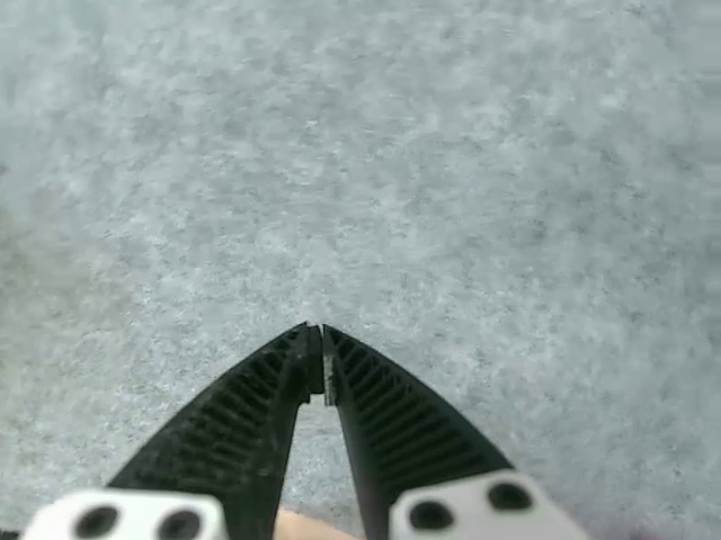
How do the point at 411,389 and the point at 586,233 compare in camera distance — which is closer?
the point at 411,389

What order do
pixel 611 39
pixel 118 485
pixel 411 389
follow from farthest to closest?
pixel 611 39
pixel 411 389
pixel 118 485

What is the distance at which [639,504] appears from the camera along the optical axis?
27.3 cm

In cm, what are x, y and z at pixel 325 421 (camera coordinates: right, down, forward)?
(-1.5, 8.2, 26.3)

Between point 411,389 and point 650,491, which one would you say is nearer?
point 411,389

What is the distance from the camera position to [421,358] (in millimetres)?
252

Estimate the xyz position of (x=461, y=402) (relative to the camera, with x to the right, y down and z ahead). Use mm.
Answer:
(54, 70, 258)

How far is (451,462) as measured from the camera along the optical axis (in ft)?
0.285

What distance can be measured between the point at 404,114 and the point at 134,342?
0.557 feet

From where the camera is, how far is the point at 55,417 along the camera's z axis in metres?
0.265

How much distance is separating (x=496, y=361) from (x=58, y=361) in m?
0.218

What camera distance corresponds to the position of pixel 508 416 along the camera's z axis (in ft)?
0.852

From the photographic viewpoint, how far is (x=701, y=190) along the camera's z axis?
0.746 feet

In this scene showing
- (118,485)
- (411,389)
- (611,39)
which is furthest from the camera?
(611,39)

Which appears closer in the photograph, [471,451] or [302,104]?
[471,451]

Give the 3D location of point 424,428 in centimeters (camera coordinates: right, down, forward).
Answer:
(1.3, 3.1, 9.6)

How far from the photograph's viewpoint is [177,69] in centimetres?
22.0

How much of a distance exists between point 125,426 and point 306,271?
0.418 ft

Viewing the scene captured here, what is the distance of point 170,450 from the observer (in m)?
0.089

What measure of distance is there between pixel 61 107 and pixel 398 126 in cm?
14.8

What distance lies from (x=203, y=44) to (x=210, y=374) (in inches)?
6.06

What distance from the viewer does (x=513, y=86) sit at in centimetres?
21.8
